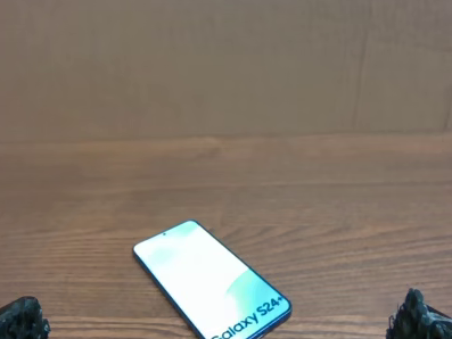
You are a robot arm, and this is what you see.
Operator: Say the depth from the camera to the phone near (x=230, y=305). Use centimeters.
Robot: Roughly 30.0 centimeters from the viewpoint.
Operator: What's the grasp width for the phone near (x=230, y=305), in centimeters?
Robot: Somewhere near 7.3 centimeters.
